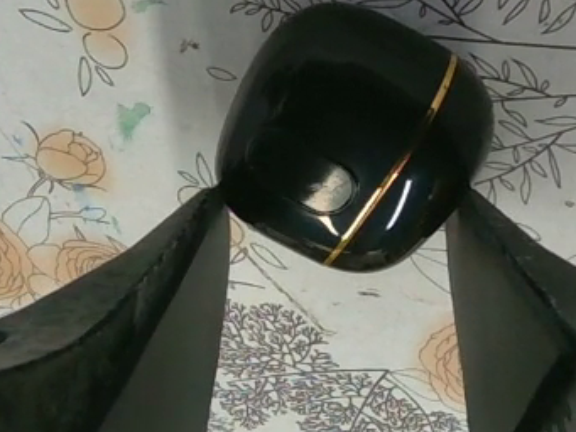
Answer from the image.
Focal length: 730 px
### Hey, how wide's the glossy black pebble-shaped charging case at (x=358, y=120) in millimetres?
43 mm

### Give me the range from the camera to the glossy black pebble-shaped charging case at (x=358, y=120). (Unit: millimetres)
122 mm

